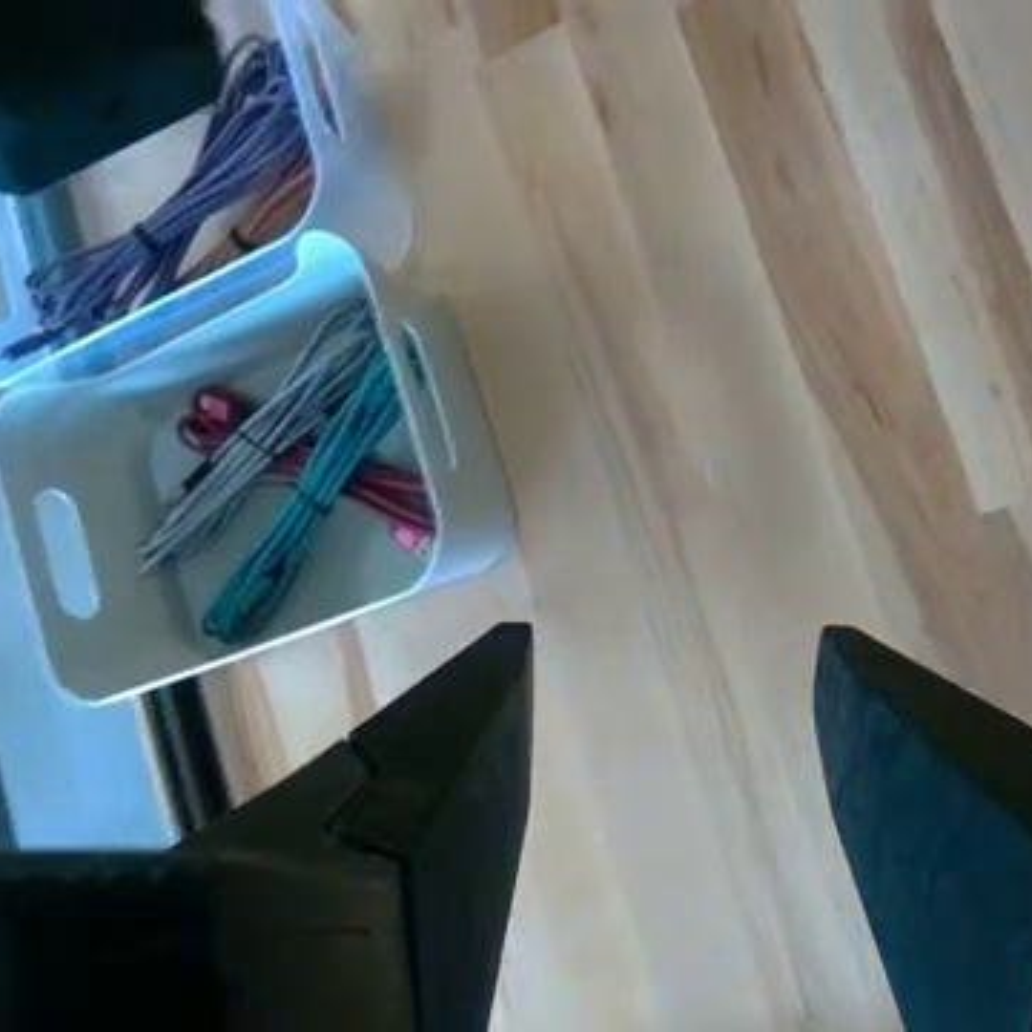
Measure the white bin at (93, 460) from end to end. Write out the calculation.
Physical span: about 20.9 cm
Endpoints: (17, 539), (472, 373)
Apparent span = sqrt((472 - 17)^2 + (539 - 373)^2) = 484 px
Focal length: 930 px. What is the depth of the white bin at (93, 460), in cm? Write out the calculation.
Depth = focal length * physical span / apparent span = 930 * 20.9 / 484 = 40.2 cm
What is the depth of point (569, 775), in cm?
39.4
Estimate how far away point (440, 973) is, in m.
0.066
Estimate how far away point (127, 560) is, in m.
0.432
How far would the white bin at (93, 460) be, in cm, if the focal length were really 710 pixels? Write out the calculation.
Depth = focal length * physical span / apparent span = 710 * 20.9 / 484 = 30.7 cm
